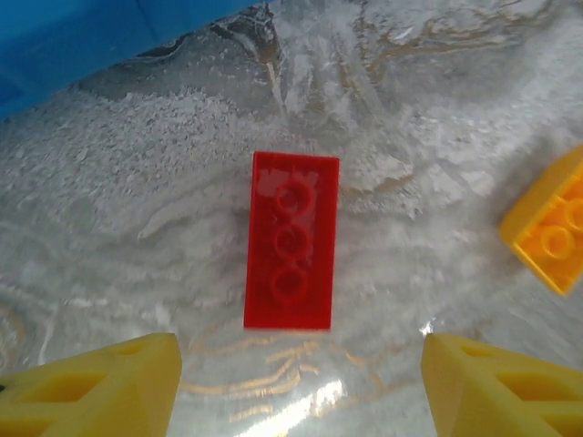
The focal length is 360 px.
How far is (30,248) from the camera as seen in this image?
0.138 metres

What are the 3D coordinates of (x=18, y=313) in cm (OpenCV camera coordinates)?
(-10.8, 3.7, 13.8)

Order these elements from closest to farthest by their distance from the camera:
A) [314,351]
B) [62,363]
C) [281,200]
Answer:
[62,363] → [281,200] → [314,351]

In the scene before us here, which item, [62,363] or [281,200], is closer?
[62,363]

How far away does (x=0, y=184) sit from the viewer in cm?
13.7

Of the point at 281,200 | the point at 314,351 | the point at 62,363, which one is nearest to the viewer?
the point at 62,363

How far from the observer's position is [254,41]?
15.1 cm

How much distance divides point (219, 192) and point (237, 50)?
0.060 m

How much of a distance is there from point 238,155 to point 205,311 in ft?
0.218

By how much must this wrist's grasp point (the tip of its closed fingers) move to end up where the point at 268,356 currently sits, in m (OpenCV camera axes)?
(-0.013, 0.023, 0.057)

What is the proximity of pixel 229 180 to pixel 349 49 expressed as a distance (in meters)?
0.078

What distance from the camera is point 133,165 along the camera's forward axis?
14.4cm

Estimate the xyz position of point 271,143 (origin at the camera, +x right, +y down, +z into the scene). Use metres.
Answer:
(-0.011, -0.032, 0.151)

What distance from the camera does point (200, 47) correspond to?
0.148 meters

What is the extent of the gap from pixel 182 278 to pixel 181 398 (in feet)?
0.162

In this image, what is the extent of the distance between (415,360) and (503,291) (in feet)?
0.172

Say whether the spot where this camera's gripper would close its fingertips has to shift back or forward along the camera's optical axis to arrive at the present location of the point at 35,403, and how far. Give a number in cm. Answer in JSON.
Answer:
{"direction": "back", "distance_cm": 3.4}

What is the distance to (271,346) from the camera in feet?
0.494

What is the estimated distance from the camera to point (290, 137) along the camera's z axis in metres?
0.153

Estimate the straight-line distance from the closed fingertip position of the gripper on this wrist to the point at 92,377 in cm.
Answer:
4.8

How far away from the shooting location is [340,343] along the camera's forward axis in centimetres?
15.5

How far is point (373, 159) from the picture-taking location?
157mm

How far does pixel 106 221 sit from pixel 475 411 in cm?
13.8

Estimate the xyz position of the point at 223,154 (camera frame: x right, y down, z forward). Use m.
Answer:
(-0.030, -0.027, 0.149)

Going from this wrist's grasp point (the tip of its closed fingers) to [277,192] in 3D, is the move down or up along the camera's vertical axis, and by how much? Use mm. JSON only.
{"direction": "up", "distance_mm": 45}

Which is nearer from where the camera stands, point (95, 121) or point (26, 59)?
point (26, 59)
